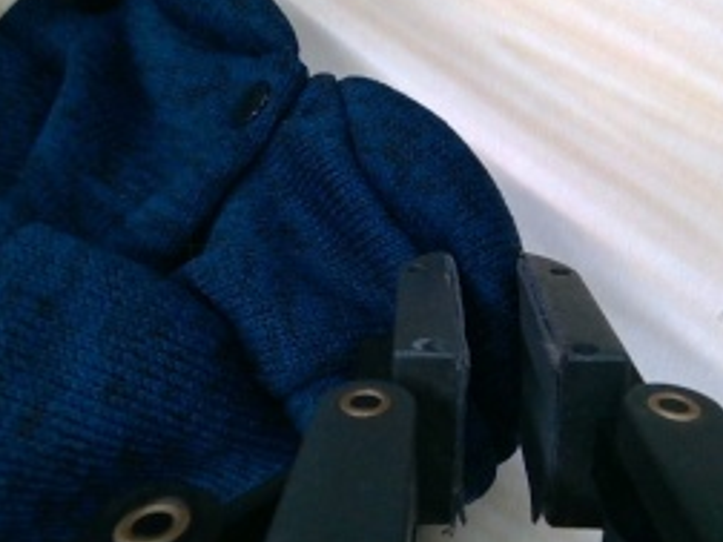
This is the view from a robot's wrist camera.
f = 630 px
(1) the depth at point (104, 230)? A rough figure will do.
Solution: 13 cm
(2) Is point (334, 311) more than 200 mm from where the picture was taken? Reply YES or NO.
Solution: NO
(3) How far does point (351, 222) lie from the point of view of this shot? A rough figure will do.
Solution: 11 cm
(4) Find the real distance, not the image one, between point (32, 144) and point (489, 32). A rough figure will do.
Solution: 13 cm
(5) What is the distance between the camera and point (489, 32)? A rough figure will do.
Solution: 20 cm
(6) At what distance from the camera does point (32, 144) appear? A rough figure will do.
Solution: 15 cm
